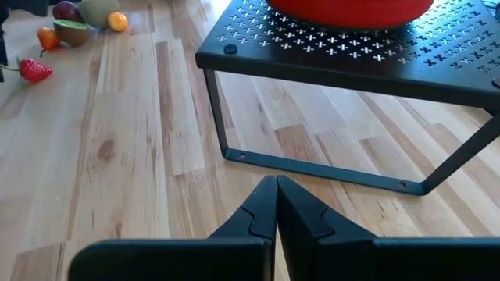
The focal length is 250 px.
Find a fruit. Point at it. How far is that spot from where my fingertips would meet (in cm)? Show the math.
Where the fingertips would meet: pixel (279, 183), depth ≈ 10.9 cm
Fruit: pixel (72, 30), depth ≈ 40.9 cm
Ahead = object depth − fingertip depth = 40.9 − 10.9 = 30.0 cm
Right of the fingertips ≈ -30.9 cm
Down from the fingertips ≈ -19.7 cm
Distance = √(ahead² + right² + down²) = √(30.0² + (-30.9)² + (-19.7)²) = 47.4 cm
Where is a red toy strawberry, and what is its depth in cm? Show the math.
Position in the image: (35, 71)
Edges: (22, 77), (32, 59)
Size in the image = √((32 − 22)² + (77 − 59)²) = 21 px
True size ≈ 2.9 cm
Depth = focal length × true size / size in the image = 250 × 2.9 / 21 = 34.5 cm
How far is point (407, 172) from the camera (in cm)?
27.0
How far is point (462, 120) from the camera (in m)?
0.316
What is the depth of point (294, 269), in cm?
7.6
